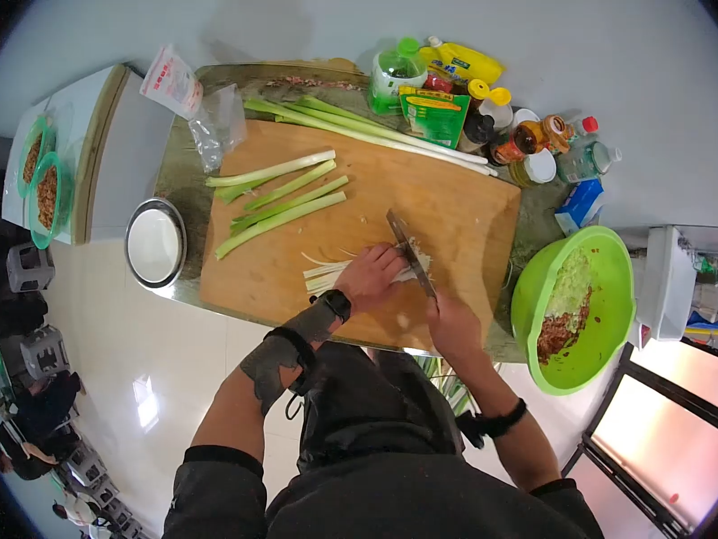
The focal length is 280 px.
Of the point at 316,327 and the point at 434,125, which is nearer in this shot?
the point at 316,327

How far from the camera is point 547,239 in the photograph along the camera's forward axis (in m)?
0.583

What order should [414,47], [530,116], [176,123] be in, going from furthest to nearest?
[176,123], [530,116], [414,47]

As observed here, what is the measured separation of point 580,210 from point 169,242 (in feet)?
3.104

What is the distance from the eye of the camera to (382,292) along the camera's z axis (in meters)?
0.483

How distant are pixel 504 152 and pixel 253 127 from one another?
1.722 feet

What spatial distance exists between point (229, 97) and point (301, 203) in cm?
33.0

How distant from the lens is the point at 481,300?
1.838 feet

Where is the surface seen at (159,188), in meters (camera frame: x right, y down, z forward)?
(-0.489, -0.192, 0.526)

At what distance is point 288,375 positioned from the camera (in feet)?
1.118

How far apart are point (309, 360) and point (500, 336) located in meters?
0.453

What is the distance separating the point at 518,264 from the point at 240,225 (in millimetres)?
617

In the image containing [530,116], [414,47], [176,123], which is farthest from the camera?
[176,123]

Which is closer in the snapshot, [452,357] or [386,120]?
[452,357]

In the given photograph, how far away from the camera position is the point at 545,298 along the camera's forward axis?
402 millimetres

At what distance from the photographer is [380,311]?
0.554 m

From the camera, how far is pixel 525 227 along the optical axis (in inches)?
22.07

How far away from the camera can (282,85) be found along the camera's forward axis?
20.17 inches

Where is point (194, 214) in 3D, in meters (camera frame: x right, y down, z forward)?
(-0.365, -0.117, 0.525)

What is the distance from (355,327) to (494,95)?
514mm

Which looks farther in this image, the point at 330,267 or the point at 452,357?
the point at 330,267

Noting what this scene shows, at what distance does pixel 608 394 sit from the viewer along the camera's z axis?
56.50 inches

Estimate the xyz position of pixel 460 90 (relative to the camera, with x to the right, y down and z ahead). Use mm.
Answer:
(202, -360, 447)
